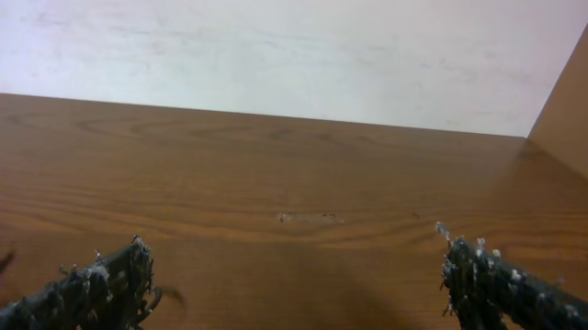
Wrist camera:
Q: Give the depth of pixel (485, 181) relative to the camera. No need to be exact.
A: 0.48 m
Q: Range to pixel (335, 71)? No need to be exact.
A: 0.57 m
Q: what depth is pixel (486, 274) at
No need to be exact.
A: 0.08 m
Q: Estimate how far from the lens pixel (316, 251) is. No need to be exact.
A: 0.32 m
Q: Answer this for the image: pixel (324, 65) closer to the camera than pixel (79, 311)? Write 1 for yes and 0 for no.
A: 0
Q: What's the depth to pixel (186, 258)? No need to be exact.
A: 0.29 m
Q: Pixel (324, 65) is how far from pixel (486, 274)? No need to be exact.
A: 0.53 m
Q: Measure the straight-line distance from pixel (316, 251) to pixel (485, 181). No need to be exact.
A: 0.33 m
